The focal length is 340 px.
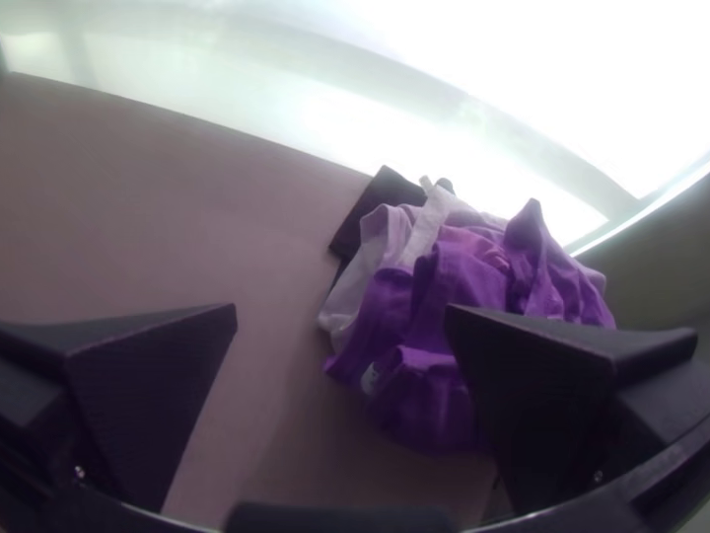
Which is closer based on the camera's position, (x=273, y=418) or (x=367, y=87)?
(x=273, y=418)

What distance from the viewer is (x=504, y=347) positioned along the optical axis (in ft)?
0.246

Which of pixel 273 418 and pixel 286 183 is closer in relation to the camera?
pixel 273 418

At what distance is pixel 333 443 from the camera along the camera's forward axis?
1.252 ft

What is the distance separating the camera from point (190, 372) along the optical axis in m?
0.078

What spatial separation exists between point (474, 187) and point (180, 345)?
668 millimetres

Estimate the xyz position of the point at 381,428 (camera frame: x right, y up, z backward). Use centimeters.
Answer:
(2.3, -13.8, -26.3)

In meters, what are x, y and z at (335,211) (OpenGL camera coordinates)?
(-0.027, 0.078, -0.482)

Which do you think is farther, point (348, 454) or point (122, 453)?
point (348, 454)

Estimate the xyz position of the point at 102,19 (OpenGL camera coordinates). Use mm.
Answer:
(-507, 473, -391)

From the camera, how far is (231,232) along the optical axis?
0.431 metres

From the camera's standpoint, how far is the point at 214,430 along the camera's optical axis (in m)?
0.349

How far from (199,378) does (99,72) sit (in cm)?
84.7

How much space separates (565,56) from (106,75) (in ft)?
2.987

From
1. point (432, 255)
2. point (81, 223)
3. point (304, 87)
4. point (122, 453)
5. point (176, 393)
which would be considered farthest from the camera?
point (304, 87)

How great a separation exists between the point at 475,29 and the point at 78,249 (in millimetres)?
631

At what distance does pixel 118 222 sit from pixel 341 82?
408 millimetres

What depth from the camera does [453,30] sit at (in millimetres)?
365

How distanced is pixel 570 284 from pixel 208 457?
44.2 centimetres

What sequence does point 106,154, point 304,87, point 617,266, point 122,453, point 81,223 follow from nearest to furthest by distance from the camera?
point 122,453 → point 81,223 → point 106,154 → point 304,87 → point 617,266

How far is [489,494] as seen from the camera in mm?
401

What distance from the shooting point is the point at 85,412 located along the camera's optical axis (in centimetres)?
4.1

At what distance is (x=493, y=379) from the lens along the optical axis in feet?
0.260
